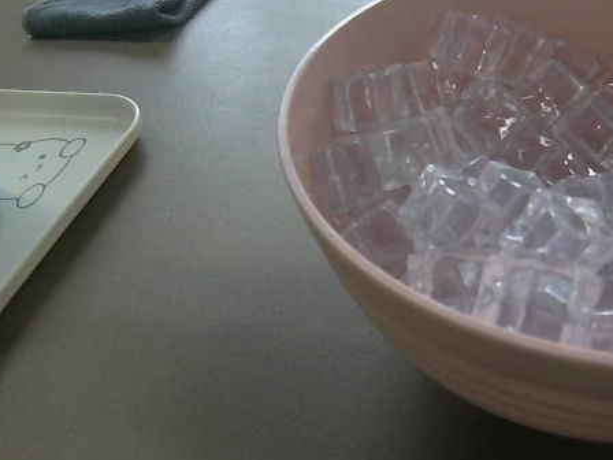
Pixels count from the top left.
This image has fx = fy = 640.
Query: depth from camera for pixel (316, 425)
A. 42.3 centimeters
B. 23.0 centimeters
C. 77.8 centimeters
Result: B
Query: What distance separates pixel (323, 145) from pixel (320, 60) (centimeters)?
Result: 3.3 centimeters
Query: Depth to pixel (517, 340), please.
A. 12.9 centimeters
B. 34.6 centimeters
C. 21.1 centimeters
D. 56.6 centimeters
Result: A
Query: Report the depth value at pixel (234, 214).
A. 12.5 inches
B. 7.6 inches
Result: A
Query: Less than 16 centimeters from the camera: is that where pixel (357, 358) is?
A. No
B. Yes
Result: A
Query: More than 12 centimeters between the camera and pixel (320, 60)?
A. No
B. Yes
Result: B
